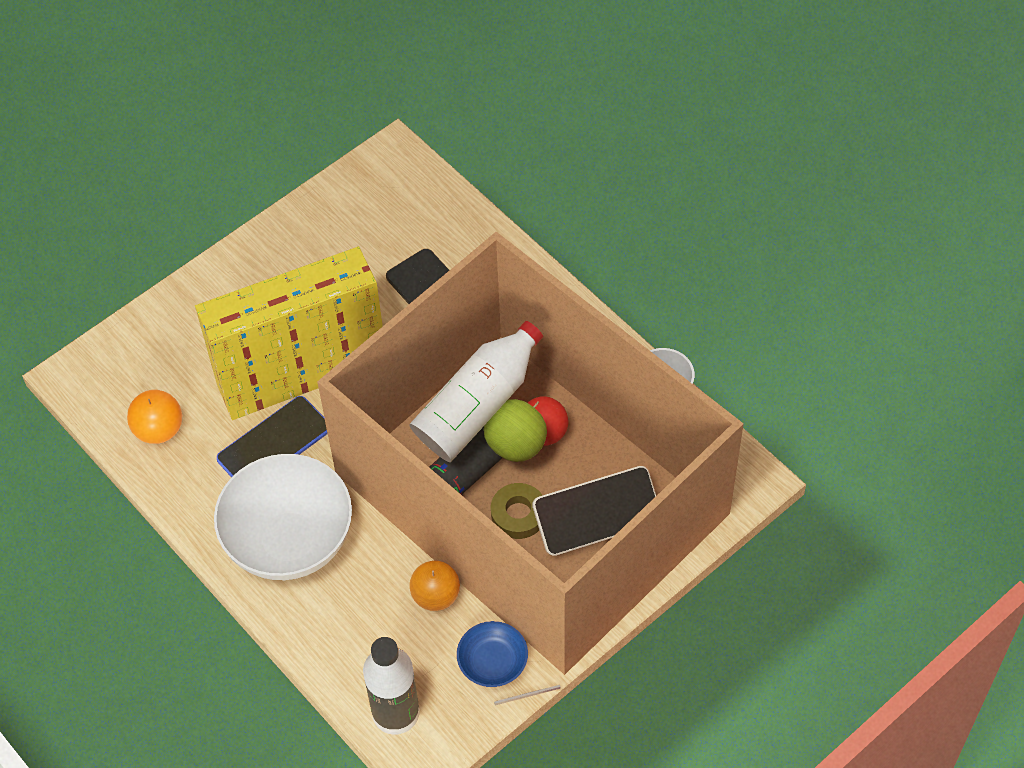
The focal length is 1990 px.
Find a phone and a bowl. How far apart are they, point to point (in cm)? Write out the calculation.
Phone: pixel (592, 509), depth ≈ 244.6 cm
Bowl: pixel (283, 516), depth ≈ 248.6 cm
Difference in the image plane ≈ 38.5 cm
Depth difference = 248.6 − 244.6 = 4.0 cm
Straight-line distance = √(difference in the image plane² + depth difference²) = √(38.5² + 4.0²) = 38.7 cm
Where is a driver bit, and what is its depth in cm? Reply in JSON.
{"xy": [527, 694], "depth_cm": 235.2}
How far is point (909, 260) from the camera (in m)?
3.49
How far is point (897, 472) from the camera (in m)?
3.27
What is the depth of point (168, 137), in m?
3.67
